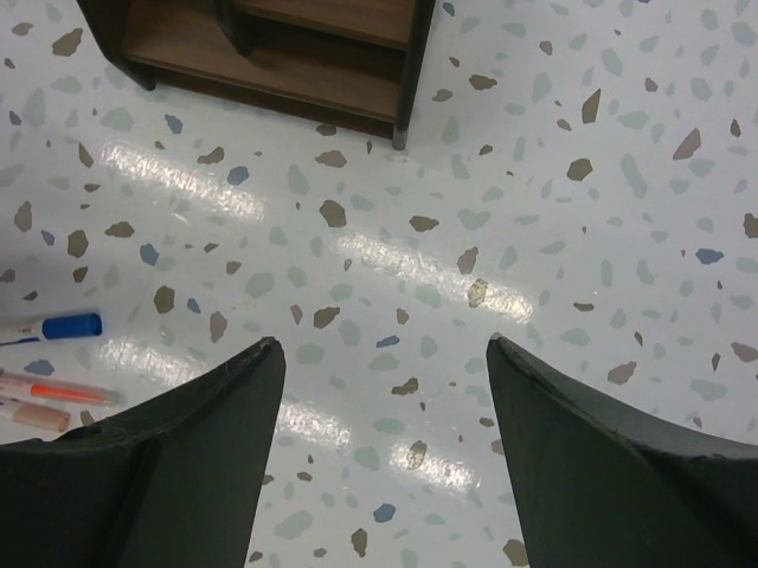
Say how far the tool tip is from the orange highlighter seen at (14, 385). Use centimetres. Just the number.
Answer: 29.8
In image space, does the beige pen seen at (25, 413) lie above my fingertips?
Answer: no
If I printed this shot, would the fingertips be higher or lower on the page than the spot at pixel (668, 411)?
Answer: higher
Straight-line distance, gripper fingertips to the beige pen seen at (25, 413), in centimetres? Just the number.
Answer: 29.5
